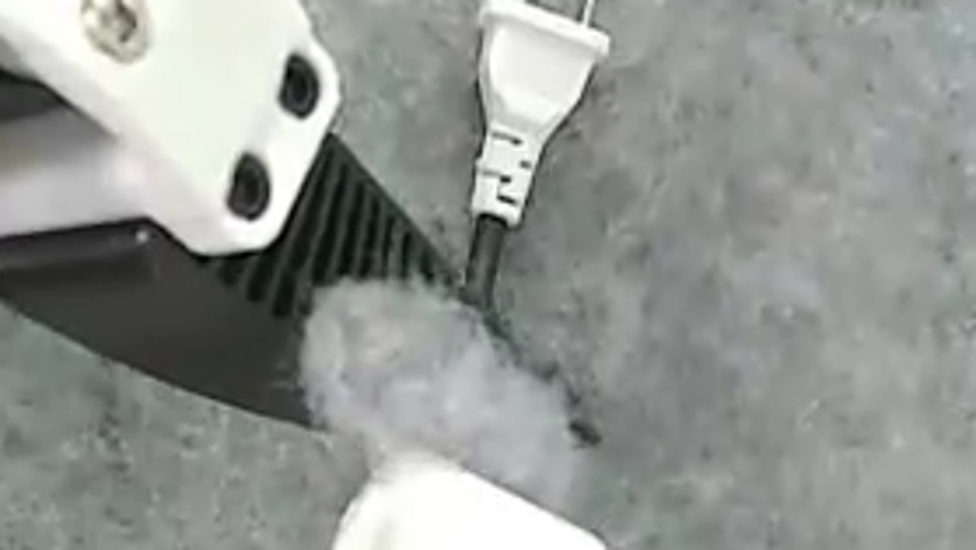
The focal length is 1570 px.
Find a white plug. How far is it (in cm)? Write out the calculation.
Position in the image: (533, 71)
Edges: (480, 79), (585, 85)
Span in pixels = sqrt((585 - 480)^2 + (85 - 79)^2) = 105 px
Actual span: about 1.9 cm
Depth = focal length * actual span / span in pixels = 1570 * 1.9 / 105 = 28.4 cm
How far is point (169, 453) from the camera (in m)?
0.27
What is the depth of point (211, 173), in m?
0.14
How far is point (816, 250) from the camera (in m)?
0.31
